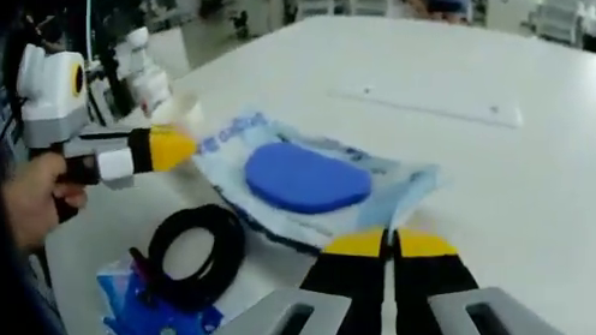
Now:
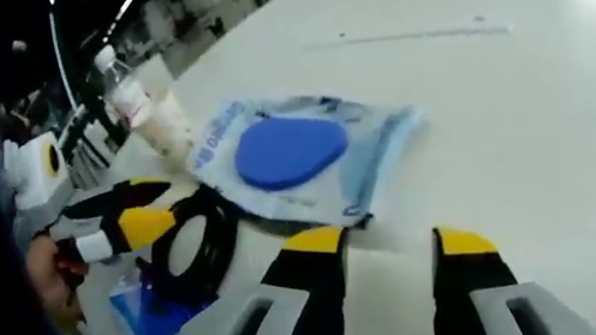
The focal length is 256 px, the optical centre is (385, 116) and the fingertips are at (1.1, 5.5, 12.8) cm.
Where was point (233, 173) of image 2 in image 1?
[240, 178]
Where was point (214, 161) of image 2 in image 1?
[219, 157]
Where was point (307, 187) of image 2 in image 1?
[323, 218]
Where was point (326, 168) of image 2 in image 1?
[346, 207]
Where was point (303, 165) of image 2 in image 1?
[322, 196]
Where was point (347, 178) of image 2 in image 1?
[368, 220]
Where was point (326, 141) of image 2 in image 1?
[349, 183]
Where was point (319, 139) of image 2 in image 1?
[341, 179]
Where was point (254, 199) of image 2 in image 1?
[259, 210]
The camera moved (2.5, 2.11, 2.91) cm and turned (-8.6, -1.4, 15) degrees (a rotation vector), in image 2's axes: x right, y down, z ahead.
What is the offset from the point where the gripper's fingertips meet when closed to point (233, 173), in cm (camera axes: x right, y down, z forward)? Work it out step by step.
In image 1: (240, 178)
Lens distortion: too large to triangulate
Estimated depth ≈ 19.3 cm
Right of the camera ≈ -13.4 cm
Down from the camera ≈ 5.0 cm
From the fingertips = (right, down, depth) - fingertips = (-13.4, 5.0, 19.3) - (1.1, 5.5, 12.8) = (-14.5, -0.5, 6.5) cm
Is that point where the fingertips would close? no
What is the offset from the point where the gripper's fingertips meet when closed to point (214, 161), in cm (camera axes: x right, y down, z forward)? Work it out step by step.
In image 1: (219, 157)
Lens distortion: too large to triangulate
Estimated depth ≈ 20.9 cm
Right of the camera ≈ -16.9 cm
Down from the camera ≈ 4.4 cm
From the fingertips = (right, down, depth) - fingertips = (-16.9, 4.4, 20.9) - (1.1, 5.5, 12.8) = (-18.0, -1.1, 8.1) cm
Is that point where the fingertips would close? no
